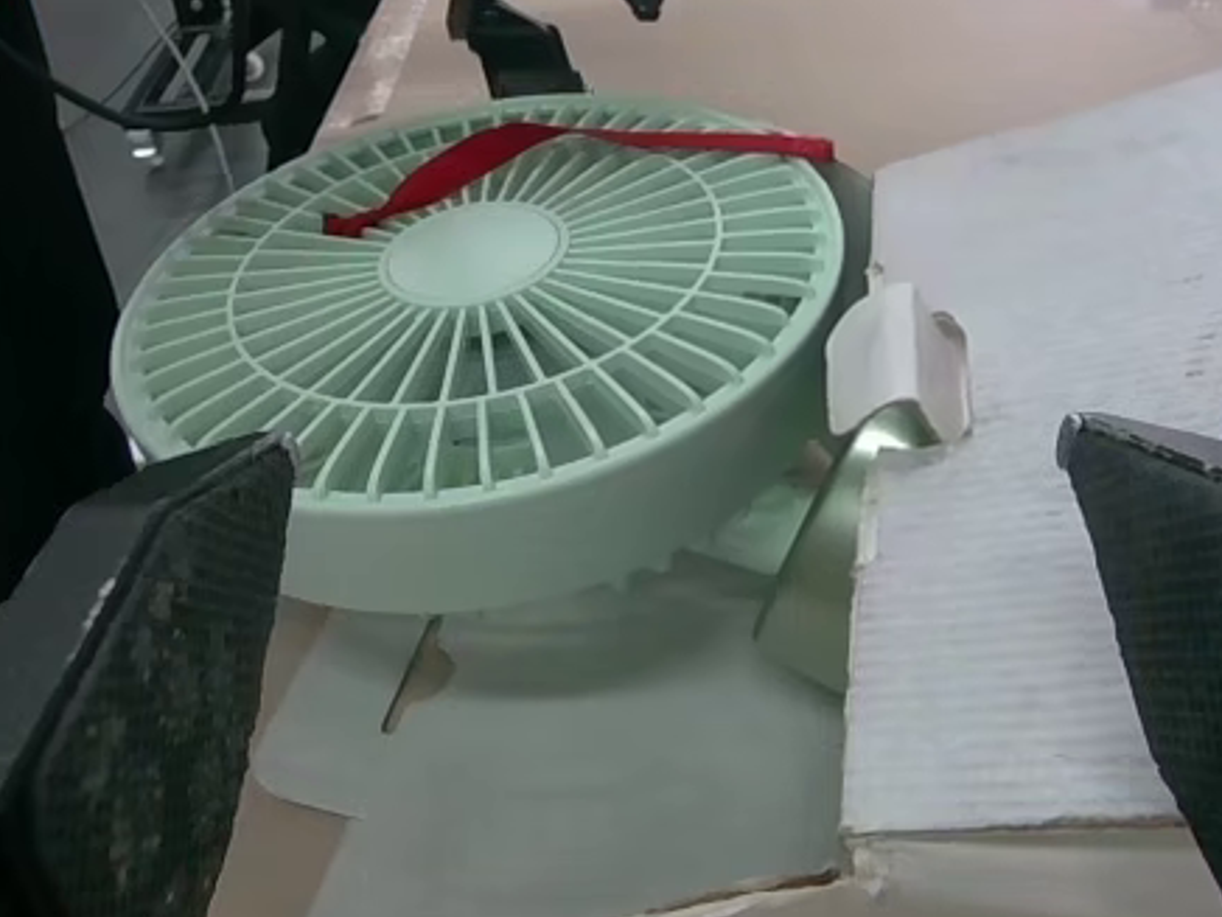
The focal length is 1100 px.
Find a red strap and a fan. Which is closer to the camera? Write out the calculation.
Red strap: at (469, 158), depth ≈ 25.3 cm
Fan: at (539, 379), depth ≈ 18.9 cm
Comparison: 18.9 < 25.3
Closer: fan
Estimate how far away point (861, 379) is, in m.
0.15
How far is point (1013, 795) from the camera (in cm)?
9.6
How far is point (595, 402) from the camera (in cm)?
18.4
